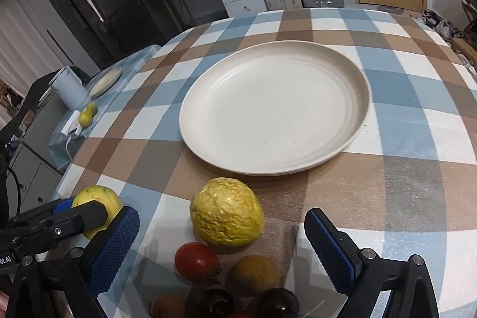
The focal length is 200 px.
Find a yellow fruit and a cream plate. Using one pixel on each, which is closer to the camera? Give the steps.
Yellow fruit: pixel (225, 209), depth ≈ 11.4 cm
Cream plate: pixel (109, 79), depth ≈ 76.6 cm
Comparison: 11.4 < 76.6
Answer: yellow fruit
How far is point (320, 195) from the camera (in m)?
0.138
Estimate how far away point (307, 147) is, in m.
0.161
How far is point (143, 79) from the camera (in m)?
0.398
